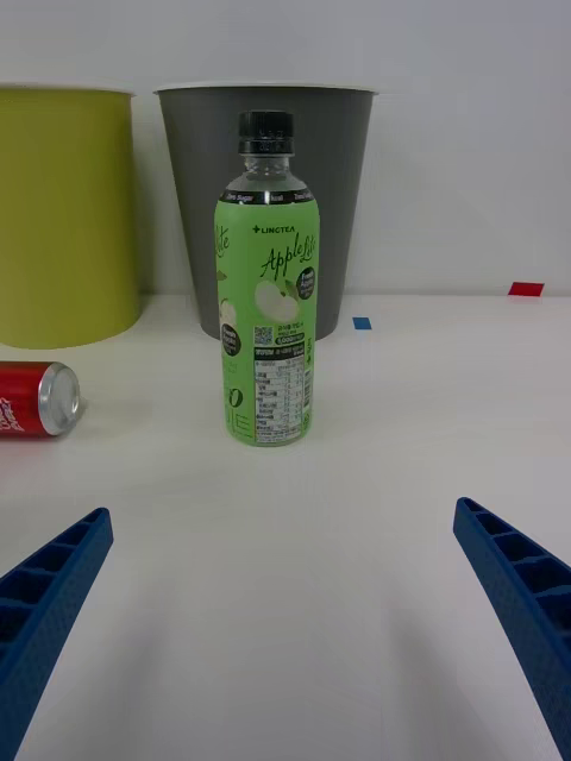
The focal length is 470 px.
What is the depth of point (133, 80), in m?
0.492
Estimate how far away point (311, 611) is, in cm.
22.1
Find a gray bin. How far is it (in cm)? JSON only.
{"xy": [331, 178], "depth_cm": 40.7}
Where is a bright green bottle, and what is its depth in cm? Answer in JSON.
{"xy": [267, 320], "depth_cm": 28.0}
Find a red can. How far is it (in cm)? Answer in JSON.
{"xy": [37, 398], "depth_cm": 31.3}
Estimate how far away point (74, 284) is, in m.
0.450
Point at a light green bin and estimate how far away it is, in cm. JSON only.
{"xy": [62, 213], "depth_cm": 41.2}
